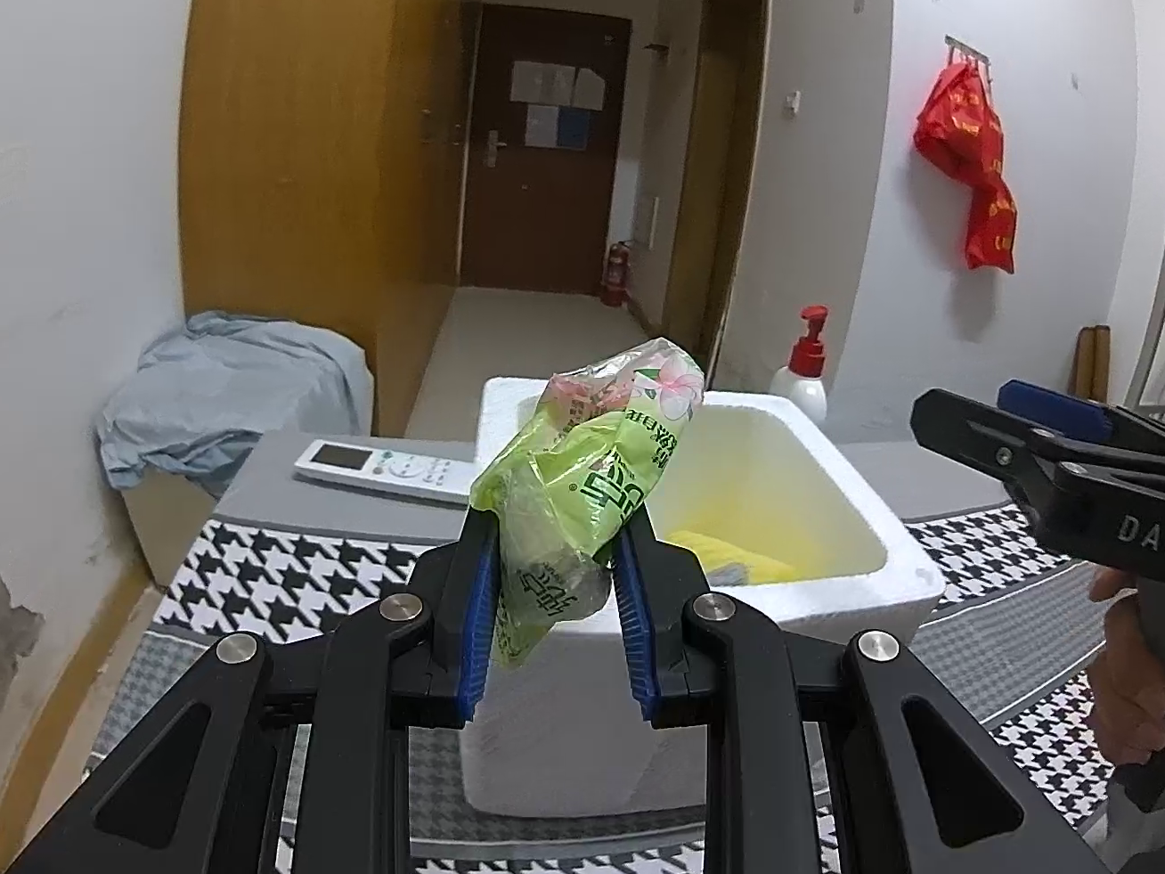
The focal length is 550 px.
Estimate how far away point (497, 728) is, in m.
0.159
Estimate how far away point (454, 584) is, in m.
0.086
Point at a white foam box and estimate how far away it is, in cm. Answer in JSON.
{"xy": [558, 739], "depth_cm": 16.3}
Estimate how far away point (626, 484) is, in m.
0.105
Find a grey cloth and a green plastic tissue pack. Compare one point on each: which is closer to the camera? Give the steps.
Grey cloth: at (221, 381), depth ≈ 106.6 cm
Green plastic tissue pack: at (597, 442), depth ≈ 10.8 cm
Comparison: 10.8 < 106.6
Closer: green plastic tissue pack
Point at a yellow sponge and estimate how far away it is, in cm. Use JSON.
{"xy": [740, 567], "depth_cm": 18.2}
